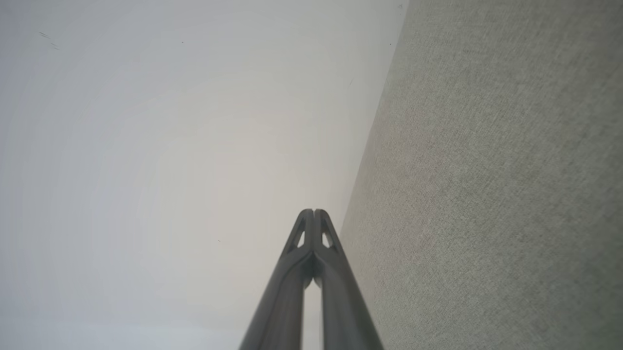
<question>Is point [512, 178] less than 300 millimetres away from where the picture was taken? Yes or no?</question>
<answer>yes</answer>
<question>Where along the depth axis is point [578, 112], counting from the camera? No need to be exact. Say it as you would aloud.</question>
<answer>one hundred two millimetres</answer>
<question>Point [510, 34] — depth? No need to be exact. Say it as you would aloud.</question>
<answer>one hundred thirty-nine millimetres</answer>
<question>Could you estimate how far point [508, 275] is from the camera? No need to be exact. Say it as you would aloud.</question>
<answer>one hundred thirty-one millimetres</answer>
